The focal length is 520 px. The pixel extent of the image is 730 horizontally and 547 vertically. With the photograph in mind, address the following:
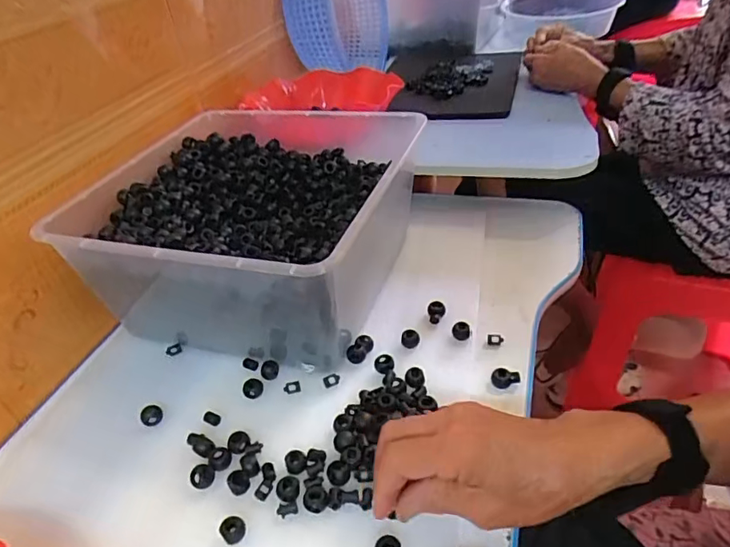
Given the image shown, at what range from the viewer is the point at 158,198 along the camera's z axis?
0.540m

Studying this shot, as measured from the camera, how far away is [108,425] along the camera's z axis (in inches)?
18.19

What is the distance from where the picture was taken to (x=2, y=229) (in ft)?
1.456

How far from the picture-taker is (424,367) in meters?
0.460

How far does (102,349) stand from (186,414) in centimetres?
15.0

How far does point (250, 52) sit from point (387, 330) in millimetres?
562

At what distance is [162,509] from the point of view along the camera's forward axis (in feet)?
1.265

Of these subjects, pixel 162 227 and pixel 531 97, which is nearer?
pixel 162 227

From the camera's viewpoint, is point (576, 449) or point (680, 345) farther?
point (680, 345)

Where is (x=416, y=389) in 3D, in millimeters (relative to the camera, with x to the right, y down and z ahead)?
(44, 98, 441)

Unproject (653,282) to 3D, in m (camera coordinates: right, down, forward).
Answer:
(0.483, 0.015, 0.867)

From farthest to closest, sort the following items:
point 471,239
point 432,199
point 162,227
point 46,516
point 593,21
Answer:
point 593,21, point 432,199, point 471,239, point 162,227, point 46,516

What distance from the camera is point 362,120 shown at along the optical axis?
0.616 m

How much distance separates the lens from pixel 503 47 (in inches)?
42.92

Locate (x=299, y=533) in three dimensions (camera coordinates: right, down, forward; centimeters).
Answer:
(-4.5, 18.0, 35.9)

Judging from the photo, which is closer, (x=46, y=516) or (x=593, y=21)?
(x=46, y=516)

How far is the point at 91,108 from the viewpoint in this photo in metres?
0.561

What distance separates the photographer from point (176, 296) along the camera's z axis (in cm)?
45.6

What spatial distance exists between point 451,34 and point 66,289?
101.6 cm

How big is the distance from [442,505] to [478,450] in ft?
0.164

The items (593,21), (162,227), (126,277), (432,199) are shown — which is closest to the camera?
(126,277)

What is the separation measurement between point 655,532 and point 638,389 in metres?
0.851

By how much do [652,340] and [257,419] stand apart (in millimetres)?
1124
